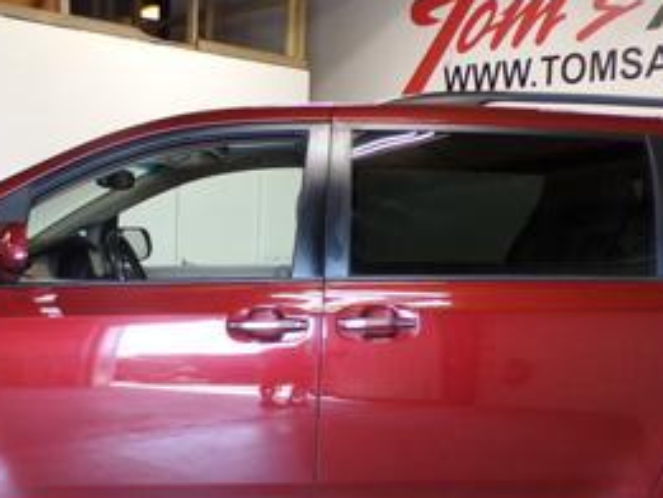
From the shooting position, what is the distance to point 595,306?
263 cm

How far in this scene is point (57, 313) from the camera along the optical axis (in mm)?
2662

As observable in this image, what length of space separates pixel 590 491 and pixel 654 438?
0.22m

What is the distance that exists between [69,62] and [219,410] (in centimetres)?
479

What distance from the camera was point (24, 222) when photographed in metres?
2.73

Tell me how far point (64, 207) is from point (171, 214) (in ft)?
1.06

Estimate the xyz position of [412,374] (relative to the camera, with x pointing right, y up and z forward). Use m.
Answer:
(0.22, -0.34, 2.60)

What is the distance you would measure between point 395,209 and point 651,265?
0.71 m

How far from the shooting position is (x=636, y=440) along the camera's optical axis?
2.62 m

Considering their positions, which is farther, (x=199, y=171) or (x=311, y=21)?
(x=311, y=21)

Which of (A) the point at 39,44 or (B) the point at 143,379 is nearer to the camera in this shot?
(B) the point at 143,379

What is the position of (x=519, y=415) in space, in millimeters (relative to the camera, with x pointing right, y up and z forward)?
(502, -446, 2603)

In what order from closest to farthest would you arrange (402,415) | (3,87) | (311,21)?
(402,415) → (3,87) → (311,21)

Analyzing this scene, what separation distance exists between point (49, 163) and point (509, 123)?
129 centimetres

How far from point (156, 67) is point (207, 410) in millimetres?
5148

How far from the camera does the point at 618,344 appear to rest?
262 cm

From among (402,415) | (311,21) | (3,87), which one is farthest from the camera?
(311,21)

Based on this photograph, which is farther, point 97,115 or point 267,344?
point 97,115

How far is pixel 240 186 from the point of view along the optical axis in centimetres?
312

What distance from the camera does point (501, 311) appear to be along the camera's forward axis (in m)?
2.62

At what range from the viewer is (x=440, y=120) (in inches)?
112

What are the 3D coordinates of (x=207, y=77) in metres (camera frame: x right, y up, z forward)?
(-0.94, 1.27, 7.65)

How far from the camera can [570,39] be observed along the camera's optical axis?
6752mm
